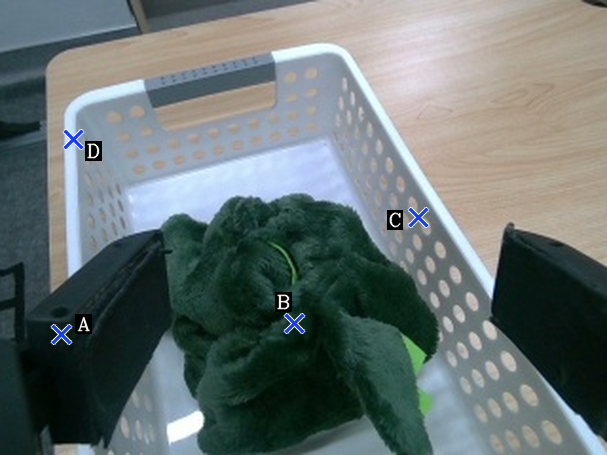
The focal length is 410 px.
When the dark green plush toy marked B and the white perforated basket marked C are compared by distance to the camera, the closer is the dark green plush toy.
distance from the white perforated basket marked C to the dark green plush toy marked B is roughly ten centimetres
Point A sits six centimetres from the camera.
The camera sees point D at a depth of twenty-one centimetres.
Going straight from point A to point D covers nineteen centimetres.
